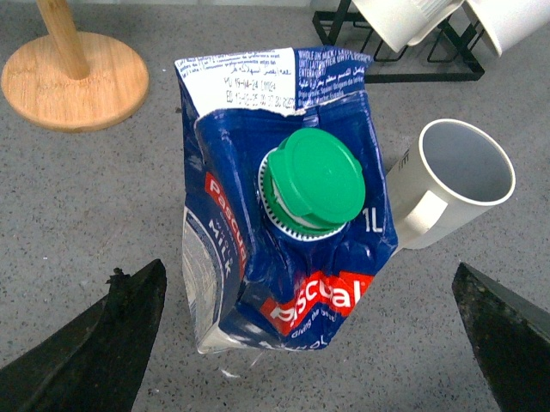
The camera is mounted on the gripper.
Q1. how far to the small smooth white cup at (455, 173) from the fingertips
A rough figure will do.
A1. 11 inches

Q2. The smooth white mug at (509, 21) is the target. How far do I shift sideways and vertically to align? A rough figure will do.
A2. 10 inches to the right / 2 inches up

Q3. Should the TCP slide left or right to align with the wooden mug tree at (73, 81)?
A3. left

Q4. Checking: how far is the wooden mug tree at (73, 81) from my camera right now? A rough figure will do.
A4. 13 inches

